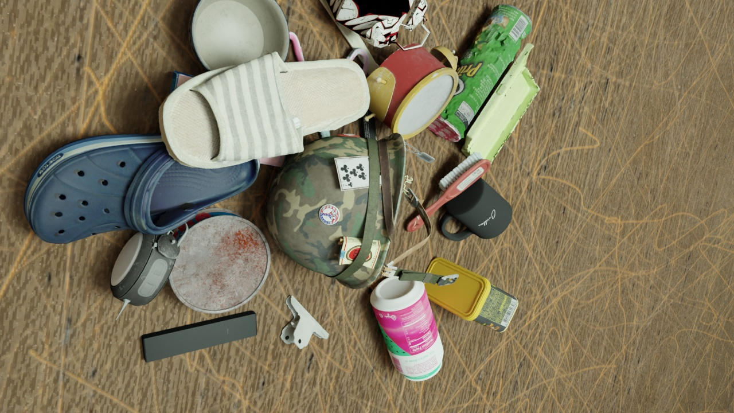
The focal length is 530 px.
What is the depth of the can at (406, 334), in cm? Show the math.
Edge pixels: (391, 276), (424, 380)
Physical size ≈ 17.8 cm
Size in the image = √((424 - 391)² + (380 - 276)²) = 109 px
Depth = focal length × physical size / size in the image = 530 × 17.8 / 109 = 86.6 cm
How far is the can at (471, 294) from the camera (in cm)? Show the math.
Edge pixels: (426, 271), (514, 313)
Physical size ≈ 16.5 cm
Size in the image = √((514 - 426)² + (313 - 271)²) = 98 px
Depth = focal length × physical size / size in the image = 530 × 16.5 / 98 = 89.2 cm
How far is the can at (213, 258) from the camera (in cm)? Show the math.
Edge pixels: (173, 266), (270, 266)
Physical size ≈ 12.5 cm
Size in the image = 270 - 173 = 97 px
Depth = focal length × physical size / size in the image = 530 × 12.5 / 97 = 68.3 cm
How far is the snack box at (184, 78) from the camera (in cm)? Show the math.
Edge pixels: (172, 77), (282, 163)
Physical size ≈ 17.4 cm
Size in the image = √((282 - 172)² + (163 - 77)²) = 140 px
Depth = focal length × physical size / size in the image = 530 × 17.4 / 140 = 65.9 cm
